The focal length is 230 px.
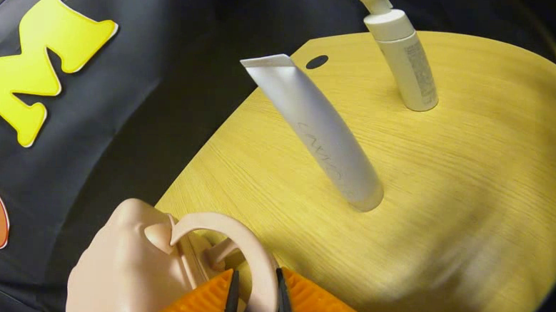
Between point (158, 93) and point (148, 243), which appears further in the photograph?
point (158, 93)

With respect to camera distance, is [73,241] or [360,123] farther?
[73,241]

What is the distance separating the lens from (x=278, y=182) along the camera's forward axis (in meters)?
0.250

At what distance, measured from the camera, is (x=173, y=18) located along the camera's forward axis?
0.409m

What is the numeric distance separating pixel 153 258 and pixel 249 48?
0.581 metres

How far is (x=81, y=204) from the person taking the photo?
0.413 meters

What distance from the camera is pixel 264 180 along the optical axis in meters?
0.264

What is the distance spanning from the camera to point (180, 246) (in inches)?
5.58

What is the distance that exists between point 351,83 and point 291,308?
0.965 feet

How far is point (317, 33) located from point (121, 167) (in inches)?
27.77

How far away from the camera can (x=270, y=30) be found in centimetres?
54.4

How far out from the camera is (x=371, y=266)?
137 mm

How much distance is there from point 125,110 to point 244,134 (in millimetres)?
310

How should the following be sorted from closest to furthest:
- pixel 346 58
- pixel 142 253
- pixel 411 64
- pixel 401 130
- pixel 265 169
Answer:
pixel 142 253 → pixel 411 64 → pixel 401 130 → pixel 265 169 → pixel 346 58

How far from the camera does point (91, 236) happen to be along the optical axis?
44.2cm

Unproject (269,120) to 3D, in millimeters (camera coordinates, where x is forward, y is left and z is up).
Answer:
(349, 13, 63)

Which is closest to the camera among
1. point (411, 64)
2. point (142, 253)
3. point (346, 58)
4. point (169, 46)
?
point (142, 253)

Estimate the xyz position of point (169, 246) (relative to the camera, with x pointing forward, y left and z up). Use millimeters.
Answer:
(134, 76, -72)

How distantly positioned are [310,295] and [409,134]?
176 millimetres

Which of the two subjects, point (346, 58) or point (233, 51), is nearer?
point (346, 58)

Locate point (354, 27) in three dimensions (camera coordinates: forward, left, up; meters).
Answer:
(0.659, -0.282, 0.532)

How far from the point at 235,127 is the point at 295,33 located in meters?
0.414

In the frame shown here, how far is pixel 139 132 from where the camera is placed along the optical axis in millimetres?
462
